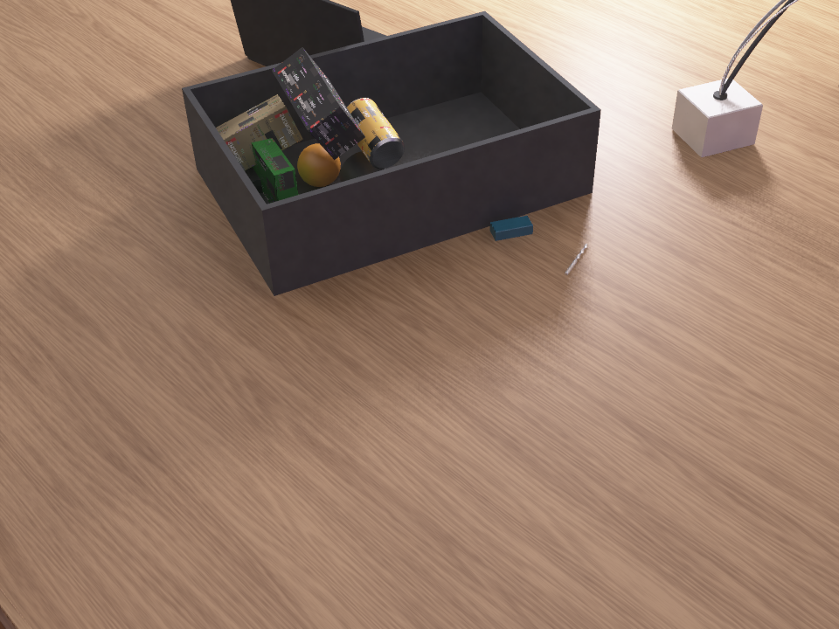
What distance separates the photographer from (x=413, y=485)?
148.1cm

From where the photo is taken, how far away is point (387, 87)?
83.02 inches

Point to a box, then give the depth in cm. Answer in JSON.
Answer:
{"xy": [318, 104], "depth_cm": 181.9}

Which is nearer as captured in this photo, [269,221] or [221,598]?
[221,598]

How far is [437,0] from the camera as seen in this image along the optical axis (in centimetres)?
252.2

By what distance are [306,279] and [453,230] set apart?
266mm

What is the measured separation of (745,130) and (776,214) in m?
0.208

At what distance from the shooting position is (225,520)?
1444 mm

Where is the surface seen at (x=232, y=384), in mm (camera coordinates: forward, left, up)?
(1627, 275, -103)

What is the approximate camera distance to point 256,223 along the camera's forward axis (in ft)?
5.645

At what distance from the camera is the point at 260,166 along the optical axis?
1927 millimetres

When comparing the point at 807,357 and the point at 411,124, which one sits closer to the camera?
the point at 807,357

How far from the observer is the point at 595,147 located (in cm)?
189.7

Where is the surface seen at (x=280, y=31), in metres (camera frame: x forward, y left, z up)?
(2.195, 0.274, 0.560)

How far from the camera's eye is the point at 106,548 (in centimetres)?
141.5

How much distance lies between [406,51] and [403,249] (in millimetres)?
454

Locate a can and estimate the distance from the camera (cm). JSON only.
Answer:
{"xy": [376, 134], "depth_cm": 186.6}

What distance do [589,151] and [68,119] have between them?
102.3cm

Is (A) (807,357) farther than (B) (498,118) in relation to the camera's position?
No
